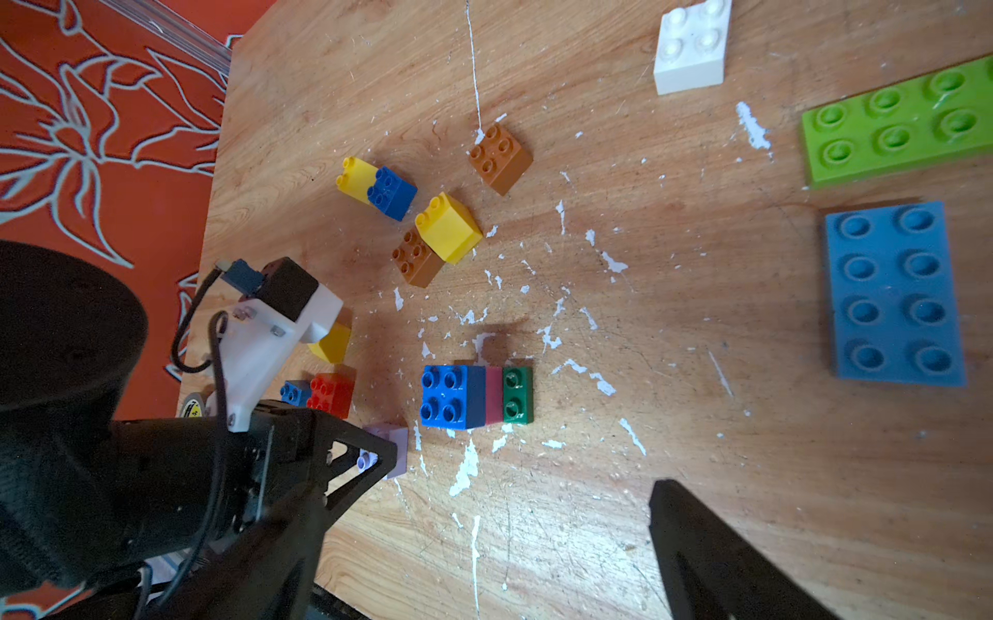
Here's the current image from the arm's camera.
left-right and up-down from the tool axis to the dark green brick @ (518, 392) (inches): 0.7 to the right, then 2.1 down
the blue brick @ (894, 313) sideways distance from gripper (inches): 6.1 to the right
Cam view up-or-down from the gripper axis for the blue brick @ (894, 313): up
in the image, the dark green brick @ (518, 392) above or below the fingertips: above
